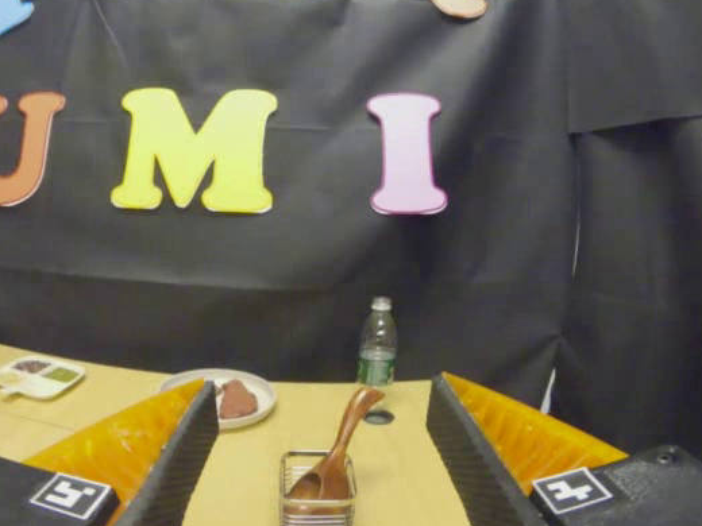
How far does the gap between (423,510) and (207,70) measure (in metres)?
1.013

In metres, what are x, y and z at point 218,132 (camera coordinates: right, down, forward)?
(-0.288, -0.318, 0.866)

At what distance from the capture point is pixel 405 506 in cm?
44.1

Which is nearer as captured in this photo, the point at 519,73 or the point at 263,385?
the point at 263,385

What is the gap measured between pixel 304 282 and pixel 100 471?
0.833 m

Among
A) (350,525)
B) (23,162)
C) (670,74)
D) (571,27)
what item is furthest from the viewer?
(571,27)

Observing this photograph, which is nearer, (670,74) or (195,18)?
(670,74)

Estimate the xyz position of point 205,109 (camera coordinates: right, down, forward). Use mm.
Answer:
(-319, -379, 856)

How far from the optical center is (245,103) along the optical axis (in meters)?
0.873

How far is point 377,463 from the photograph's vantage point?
21.43 inches

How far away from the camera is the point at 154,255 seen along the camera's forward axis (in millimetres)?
856

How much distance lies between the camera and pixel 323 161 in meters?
0.906

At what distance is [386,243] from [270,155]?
1.089ft

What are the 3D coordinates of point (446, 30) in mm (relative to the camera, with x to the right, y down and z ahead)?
(256, -657, 926)

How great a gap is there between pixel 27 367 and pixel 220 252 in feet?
1.634

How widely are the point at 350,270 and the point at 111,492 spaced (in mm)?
860

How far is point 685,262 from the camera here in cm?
66.5

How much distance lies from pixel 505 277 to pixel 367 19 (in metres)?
0.781

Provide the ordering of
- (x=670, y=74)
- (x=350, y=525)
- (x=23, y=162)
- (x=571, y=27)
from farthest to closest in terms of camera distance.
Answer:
(x=571, y=27), (x=23, y=162), (x=670, y=74), (x=350, y=525)

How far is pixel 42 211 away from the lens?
772 millimetres

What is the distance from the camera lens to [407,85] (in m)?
0.919

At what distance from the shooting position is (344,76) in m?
0.900

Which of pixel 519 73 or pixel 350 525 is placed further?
pixel 519 73
